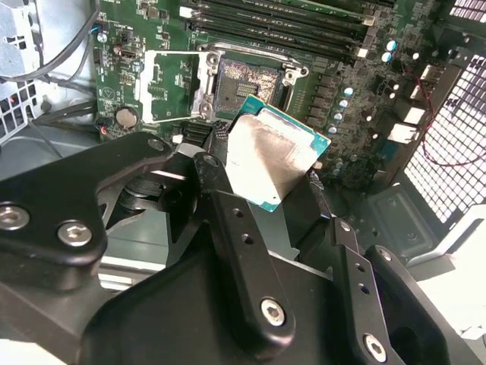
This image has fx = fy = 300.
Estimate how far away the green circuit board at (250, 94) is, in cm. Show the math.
Real span ≈ 27.1 cm
Endpoints: (98, 94), (383, 94)
Span in pixels = 383 − 98 = 285 px
Depth = focal length × real span / span in pixels = 300 × 27.1 / 285 = 28.5 cm
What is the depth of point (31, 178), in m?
0.069
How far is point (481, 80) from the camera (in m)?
0.221
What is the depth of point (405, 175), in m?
0.288
